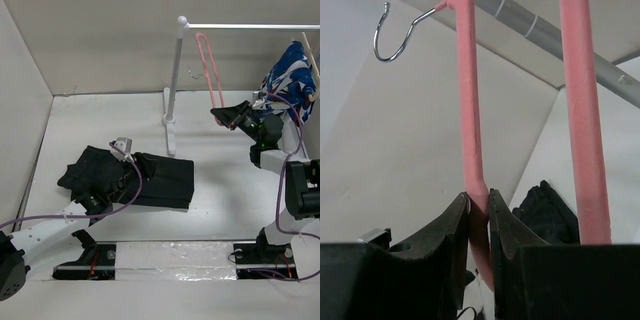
Input: How far is it from point (x=537, y=147) over to point (x=594, y=98) (centimetres)? Reply in plain English.
Output: That's roughly 74.2 centimetres.
Input: How far away does point (x=455, y=229) sit from the point where this was shot (centimetres)? Reply in plain English.
Output: Roughly 9.1 centimetres.
Input: For this photo, is point (x=537, y=147) or point (x=614, y=125) closer to the camera? Reply in plain English.
Output: Point (x=614, y=125) is in front.
